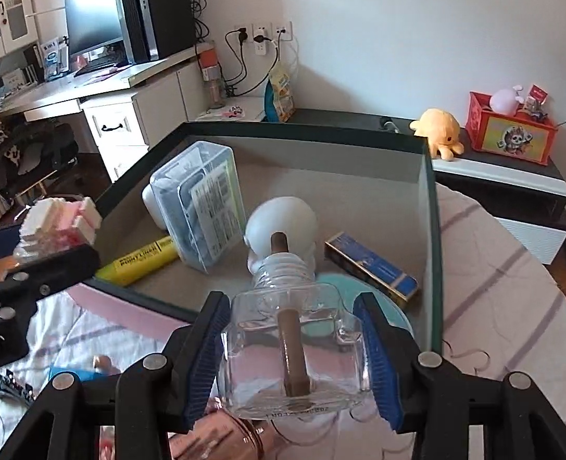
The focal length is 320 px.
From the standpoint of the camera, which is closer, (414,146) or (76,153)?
(414,146)

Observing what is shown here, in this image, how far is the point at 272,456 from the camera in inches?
5.75

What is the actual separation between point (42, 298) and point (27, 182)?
175.2 centimetres

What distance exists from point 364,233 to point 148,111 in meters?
0.973

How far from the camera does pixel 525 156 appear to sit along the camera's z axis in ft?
2.903

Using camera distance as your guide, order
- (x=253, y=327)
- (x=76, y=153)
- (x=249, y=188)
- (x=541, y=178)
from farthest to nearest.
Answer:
(x=76, y=153), (x=541, y=178), (x=249, y=188), (x=253, y=327)

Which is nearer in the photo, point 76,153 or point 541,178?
point 541,178

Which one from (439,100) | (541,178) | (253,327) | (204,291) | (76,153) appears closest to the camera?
(253,327)

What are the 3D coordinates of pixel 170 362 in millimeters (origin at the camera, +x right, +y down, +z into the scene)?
(-29, 34, 75)

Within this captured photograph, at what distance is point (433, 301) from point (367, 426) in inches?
3.17

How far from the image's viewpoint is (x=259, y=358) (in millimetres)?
96

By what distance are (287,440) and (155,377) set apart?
0.122m

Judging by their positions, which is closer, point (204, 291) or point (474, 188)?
point (204, 291)

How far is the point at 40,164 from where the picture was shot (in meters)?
1.318

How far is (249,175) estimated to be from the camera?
0.348 m

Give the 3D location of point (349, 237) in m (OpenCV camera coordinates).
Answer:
(0.050, 0.006, 0.241)

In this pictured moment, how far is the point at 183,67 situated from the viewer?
42.71 inches

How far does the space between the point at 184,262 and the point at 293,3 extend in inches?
46.27

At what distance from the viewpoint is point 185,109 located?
3.799 ft

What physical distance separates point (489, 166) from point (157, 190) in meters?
1.033

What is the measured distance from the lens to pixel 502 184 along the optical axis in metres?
0.831

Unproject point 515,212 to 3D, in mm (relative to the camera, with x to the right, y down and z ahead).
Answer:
(787, -53, 881)

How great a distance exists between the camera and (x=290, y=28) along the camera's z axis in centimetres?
108.3
